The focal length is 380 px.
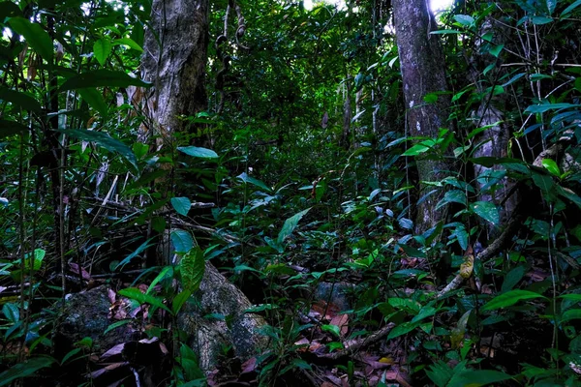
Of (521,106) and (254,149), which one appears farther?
(254,149)

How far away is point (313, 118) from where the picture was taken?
5852 mm

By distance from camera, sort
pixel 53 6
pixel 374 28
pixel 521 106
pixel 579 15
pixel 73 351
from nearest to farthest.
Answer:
pixel 53 6
pixel 73 351
pixel 579 15
pixel 521 106
pixel 374 28

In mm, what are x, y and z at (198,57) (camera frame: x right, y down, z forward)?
(-756, -1113, 3102)

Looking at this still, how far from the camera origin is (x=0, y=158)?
6.52 ft

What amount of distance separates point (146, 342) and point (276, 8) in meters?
5.07

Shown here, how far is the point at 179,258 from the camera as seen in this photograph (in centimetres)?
175

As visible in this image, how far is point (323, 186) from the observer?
1658 millimetres

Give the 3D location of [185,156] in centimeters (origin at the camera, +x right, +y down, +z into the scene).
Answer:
(-61, -22, 221)

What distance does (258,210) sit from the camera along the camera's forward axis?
240 centimetres

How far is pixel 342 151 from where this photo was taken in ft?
13.5

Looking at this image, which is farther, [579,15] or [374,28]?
[374,28]

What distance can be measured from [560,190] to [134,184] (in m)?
1.29

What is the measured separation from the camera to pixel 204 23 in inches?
128

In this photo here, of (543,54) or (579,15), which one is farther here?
(543,54)

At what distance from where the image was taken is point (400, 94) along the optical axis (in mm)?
3445

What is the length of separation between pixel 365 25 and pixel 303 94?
80.3 inches

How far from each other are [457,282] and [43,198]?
2.09 meters

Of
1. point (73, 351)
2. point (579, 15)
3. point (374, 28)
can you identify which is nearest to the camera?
point (73, 351)

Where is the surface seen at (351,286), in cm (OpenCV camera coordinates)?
(33, 50, 204)

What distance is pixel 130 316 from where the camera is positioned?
5.15 feet

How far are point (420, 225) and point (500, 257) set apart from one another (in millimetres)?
1102

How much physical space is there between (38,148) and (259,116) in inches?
152
